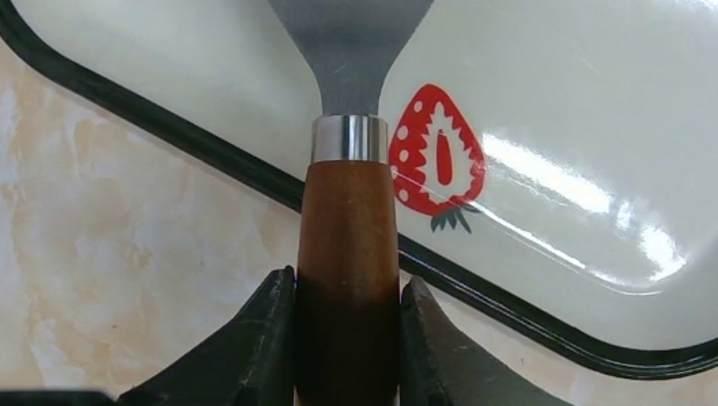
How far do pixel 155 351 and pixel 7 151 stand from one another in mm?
86

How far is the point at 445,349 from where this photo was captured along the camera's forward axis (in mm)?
95

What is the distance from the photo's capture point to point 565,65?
0.570 ft

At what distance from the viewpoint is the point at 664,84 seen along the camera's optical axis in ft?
0.564

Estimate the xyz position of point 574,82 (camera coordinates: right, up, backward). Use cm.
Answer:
(6.3, 3.5, -17.4)

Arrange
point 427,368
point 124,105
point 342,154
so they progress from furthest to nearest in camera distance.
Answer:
1. point 124,105
2. point 342,154
3. point 427,368

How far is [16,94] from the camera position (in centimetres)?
19.4

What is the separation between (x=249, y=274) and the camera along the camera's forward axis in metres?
0.198

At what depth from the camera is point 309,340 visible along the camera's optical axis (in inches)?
5.15

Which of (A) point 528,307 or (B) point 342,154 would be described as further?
(A) point 528,307

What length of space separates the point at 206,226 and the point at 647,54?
0.146m

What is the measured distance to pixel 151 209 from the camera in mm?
197

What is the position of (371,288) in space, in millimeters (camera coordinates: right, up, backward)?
(3, -19, -128)

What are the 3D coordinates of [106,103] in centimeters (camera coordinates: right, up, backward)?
(-7.6, 3.0, -17.4)

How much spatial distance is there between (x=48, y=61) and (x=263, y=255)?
89mm

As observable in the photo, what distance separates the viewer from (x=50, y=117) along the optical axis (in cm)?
19.5

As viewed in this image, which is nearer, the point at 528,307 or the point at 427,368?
the point at 427,368

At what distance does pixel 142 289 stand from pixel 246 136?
6.8 cm

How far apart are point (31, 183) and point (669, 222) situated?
0.208 m

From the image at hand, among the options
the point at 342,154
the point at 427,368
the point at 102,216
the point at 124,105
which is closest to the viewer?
the point at 427,368

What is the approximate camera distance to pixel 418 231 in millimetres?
185

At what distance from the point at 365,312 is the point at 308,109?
0.078 meters

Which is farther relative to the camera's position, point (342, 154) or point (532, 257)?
point (532, 257)
